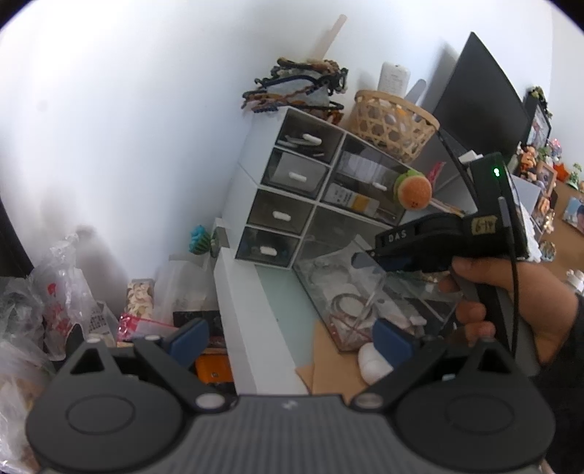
(1) What distance separates the monitor near (x=478, y=98) from the camera? [m] No need to be exact. Return JSON.
Solution: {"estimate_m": 0.39}
(2) What distance separates point (x=190, y=41) from the camera? [m] No need to be exact. Return JSON.
Solution: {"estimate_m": 0.28}
(3) What distance separates point (x=298, y=116) from the camera? [m] No need to be exact. Return JSON.
Solution: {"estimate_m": 0.25}
(4) What distance separates point (x=267, y=199) from the camera? [m] No need to be exact. Return JSON.
Solution: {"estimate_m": 0.29}
(5) What distance separates point (x=269, y=263) from the camera? [m] No need to be exact. Return JSON.
Solution: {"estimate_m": 0.33}
(6) What distance separates point (x=94, y=260) from the camera? [m] No need to be exact. Return JSON.
Solution: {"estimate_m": 0.39}
(7) Which one's nearer, point (x=189, y=149) or point (x=305, y=301)? Return JSON.
Solution: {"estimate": "point (x=305, y=301)"}
